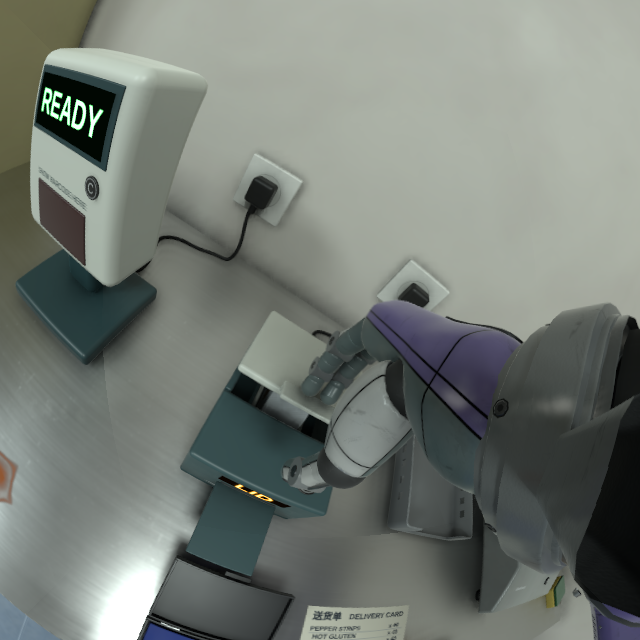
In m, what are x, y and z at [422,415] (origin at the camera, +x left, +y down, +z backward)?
(-0.027, 0.025, -0.067)

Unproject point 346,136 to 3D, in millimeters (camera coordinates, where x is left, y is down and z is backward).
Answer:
(-34, -236, -302)

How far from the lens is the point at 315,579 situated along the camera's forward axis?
0.644 feet

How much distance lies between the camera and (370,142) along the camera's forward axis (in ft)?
0.984

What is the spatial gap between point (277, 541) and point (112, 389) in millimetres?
224

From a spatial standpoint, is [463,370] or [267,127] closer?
[463,370]

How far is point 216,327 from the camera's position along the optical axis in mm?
340

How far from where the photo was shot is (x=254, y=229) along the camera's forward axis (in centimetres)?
41.5

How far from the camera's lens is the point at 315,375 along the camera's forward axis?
0.189 m

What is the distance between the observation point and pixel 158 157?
14.4cm

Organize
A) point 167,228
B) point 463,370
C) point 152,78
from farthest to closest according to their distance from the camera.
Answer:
point 167,228, point 152,78, point 463,370

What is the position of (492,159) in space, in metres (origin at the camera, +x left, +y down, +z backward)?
(-0.222, -0.207, -0.267)

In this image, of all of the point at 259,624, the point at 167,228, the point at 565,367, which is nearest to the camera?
the point at 565,367

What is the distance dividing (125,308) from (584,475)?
338mm

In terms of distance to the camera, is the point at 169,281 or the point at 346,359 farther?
the point at 169,281

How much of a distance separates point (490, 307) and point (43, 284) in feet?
2.029

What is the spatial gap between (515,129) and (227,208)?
437 mm

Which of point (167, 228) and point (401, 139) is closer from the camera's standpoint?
point (401, 139)

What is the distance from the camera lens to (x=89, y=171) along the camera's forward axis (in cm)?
12.1

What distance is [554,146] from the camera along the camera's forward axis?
22.1cm

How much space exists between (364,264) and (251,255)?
7.35 inches

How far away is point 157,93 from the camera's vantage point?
0.099 meters

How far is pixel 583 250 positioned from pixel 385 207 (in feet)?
1.088
